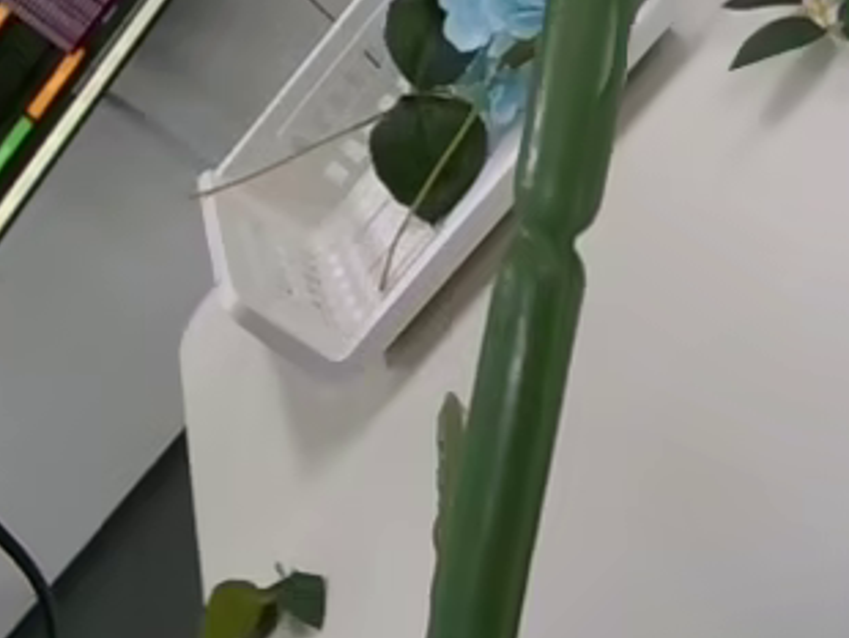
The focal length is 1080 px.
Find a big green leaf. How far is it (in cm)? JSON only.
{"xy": [428, 160], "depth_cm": 79.8}
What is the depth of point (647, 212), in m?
0.634
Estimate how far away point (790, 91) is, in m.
0.598
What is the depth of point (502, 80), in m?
0.768
